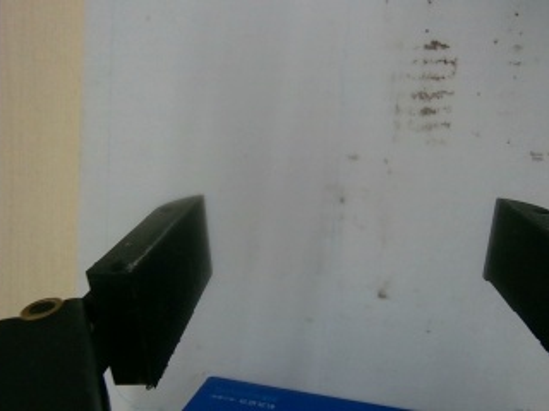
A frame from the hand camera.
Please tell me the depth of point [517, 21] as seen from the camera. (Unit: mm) 234 millimeters.
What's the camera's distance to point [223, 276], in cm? 29.0 centimeters.
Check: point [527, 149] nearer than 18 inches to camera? Yes.
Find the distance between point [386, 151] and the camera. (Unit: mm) 258 millimeters.
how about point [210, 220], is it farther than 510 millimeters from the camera No.
